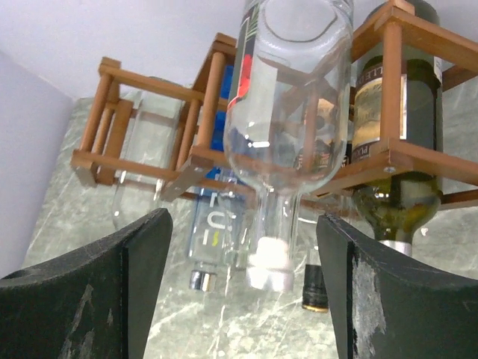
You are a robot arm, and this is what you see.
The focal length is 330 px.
Want the wine bottle near (x=396, y=201) farther from the image centre? Push it from which side, left or right?
Left
Going by the picture, should the label near (x=368, y=96) be shifted left or right to make it less off-centre?
Left
When handing tools across in bottom-to-top image order, which of the wine bottle near (x=396, y=201) or the label near (x=368, y=96) passes over last?
The label
Quick one, camera's view: which side of the label near (x=368, y=96) is farther from the gripper, left or right?
Right
